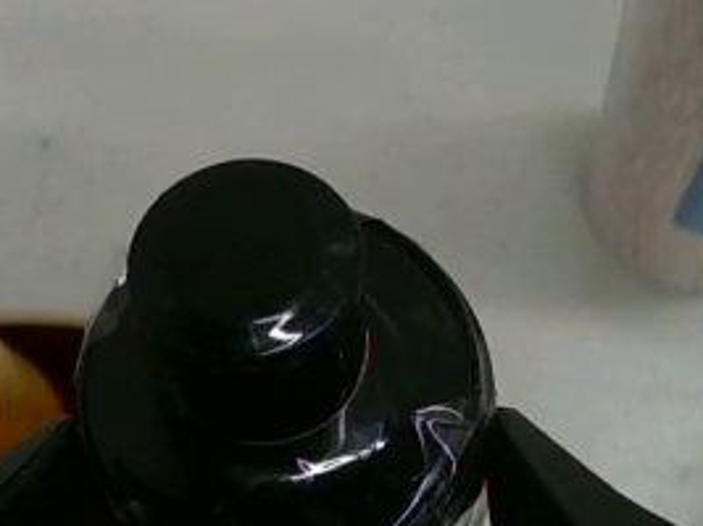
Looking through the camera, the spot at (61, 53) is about 34.2 cm away.
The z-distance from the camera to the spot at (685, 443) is 27.5 cm.
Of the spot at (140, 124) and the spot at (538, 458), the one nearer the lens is the spot at (538, 458).
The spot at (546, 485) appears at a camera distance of 11.0 cm.
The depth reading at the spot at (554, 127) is 31.3 cm.
